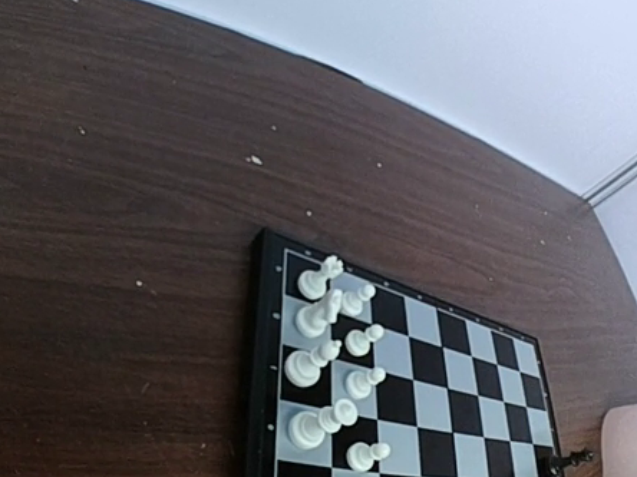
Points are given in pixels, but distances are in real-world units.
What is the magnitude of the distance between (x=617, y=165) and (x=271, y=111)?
29.34 inches

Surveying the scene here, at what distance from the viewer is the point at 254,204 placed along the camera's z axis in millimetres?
323

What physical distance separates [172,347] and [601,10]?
0.64 m

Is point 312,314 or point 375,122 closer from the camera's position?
point 312,314

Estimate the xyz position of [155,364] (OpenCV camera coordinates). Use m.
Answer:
(-0.080, 0.062, 0.223)

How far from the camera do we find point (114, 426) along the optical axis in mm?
194

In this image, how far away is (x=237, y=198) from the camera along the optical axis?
12.47 inches

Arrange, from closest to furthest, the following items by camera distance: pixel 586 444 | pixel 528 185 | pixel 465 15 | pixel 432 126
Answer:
pixel 586 444 → pixel 465 15 → pixel 432 126 → pixel 528 185

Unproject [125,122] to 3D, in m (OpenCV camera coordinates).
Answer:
(-0.128, -0.078, 0.298)

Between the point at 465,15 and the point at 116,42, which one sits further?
the point at 465,15

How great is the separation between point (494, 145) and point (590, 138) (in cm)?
19.7

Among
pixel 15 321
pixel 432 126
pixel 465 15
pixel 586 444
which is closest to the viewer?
pixel 15 321

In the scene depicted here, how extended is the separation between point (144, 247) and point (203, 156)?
0.295ft

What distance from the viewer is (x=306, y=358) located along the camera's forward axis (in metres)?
0.25

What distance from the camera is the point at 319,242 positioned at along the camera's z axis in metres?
0.34

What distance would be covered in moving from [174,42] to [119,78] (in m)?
0.08

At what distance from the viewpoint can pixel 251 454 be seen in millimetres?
209

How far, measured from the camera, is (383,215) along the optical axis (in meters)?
0.40

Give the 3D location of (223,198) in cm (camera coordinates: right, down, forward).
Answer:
(-6.2, -2.6, 31.1)

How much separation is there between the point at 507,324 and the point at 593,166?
547 millimetres

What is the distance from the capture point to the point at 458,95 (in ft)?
1.99

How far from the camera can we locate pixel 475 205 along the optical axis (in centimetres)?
51.6
